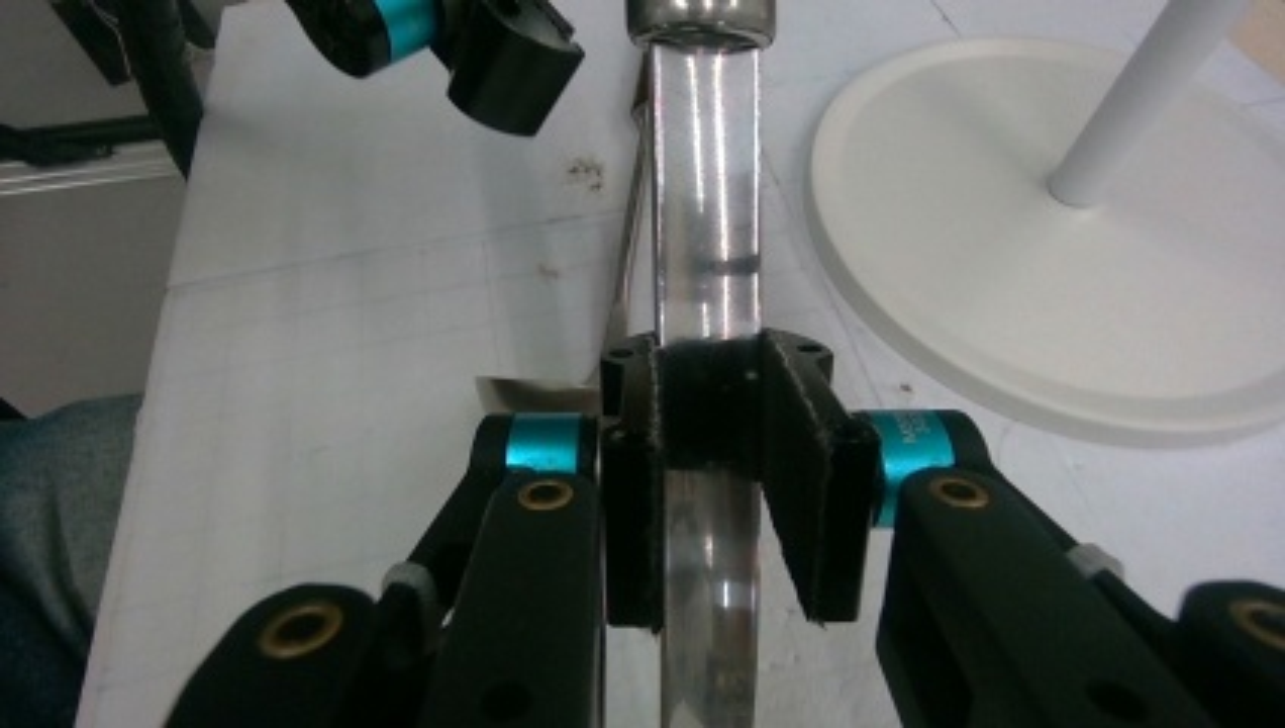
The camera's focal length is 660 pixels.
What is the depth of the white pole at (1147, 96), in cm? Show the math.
True span ≈ 1.8 cm
Endpoints: (1121, 76), (1164, 109)
Span in pixels = √((1164 - 1121)² + (109 - 76)²) = 54 px
Distance = focal length × true span / span in pixels = 660 × 1.8 / 54 = 22.0 cm
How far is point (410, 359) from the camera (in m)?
0.233
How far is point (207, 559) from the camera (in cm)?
19.7
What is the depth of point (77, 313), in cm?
103.3
